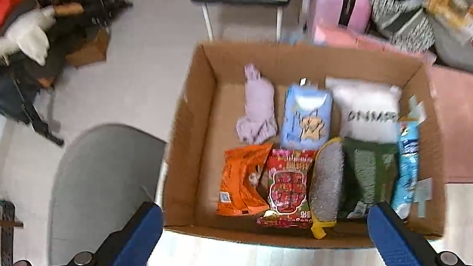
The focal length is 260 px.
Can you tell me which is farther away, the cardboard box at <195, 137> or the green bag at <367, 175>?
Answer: The cardboard box, I'd say.
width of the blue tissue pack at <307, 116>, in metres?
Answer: Maybe 0.073 m.
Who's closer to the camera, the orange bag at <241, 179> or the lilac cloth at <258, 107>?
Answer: Pretty sure it's the orange bag.
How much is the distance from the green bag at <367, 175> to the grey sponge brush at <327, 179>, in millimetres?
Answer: About 55 mm apart.
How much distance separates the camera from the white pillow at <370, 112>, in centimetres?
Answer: Somewhere near 35.1 cm.
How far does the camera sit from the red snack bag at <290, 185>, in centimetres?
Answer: Close to 34.3 cm.
